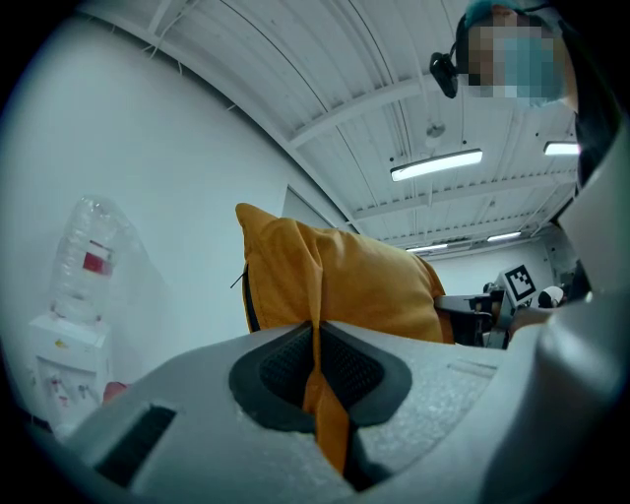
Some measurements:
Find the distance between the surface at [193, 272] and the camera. 0.75 m
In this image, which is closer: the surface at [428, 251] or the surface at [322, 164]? the surface at [322, 164]
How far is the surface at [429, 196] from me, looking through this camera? 1.97 m
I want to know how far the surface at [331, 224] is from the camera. 2.83 m
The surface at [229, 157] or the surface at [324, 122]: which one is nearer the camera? the surface at [229, 157]
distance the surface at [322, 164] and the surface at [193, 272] 1.97 m
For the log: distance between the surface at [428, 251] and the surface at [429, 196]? 3.05 m
